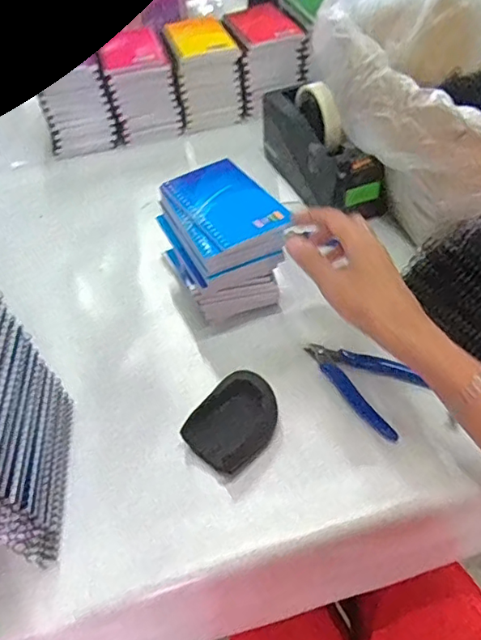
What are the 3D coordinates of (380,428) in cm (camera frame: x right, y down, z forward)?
(12.0, 9.4, 46.7)

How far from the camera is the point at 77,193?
0.72 m

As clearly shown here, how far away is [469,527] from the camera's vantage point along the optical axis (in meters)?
0.47

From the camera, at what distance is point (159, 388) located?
515mm

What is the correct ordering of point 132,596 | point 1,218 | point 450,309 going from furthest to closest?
point 1,218 → point 450,309 → point 132,596

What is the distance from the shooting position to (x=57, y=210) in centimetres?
69.9

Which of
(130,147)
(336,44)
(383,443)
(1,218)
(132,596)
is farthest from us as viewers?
(130,147)

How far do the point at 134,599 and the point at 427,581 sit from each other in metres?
0.34

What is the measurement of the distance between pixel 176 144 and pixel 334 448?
515mm

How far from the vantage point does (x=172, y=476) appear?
1.488 feet

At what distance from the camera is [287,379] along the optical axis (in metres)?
0.51

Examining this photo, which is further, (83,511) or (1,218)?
(1,218)

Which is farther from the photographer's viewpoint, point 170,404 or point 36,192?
point 36,192

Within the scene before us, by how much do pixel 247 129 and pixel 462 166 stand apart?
0.35 meters

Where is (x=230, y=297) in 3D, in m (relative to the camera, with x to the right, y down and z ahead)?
(-0.010, -0.023, 0.544)

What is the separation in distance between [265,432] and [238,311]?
140mm

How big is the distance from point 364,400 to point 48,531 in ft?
0.93

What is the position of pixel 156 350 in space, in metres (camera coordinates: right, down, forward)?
(-0.085, 0.031, 0.548)

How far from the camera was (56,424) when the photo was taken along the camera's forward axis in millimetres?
460

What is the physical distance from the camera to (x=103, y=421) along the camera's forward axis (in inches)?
19.37

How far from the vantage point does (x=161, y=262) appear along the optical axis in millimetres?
628

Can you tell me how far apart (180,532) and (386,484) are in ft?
0.56

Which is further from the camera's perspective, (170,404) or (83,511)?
(170,404)
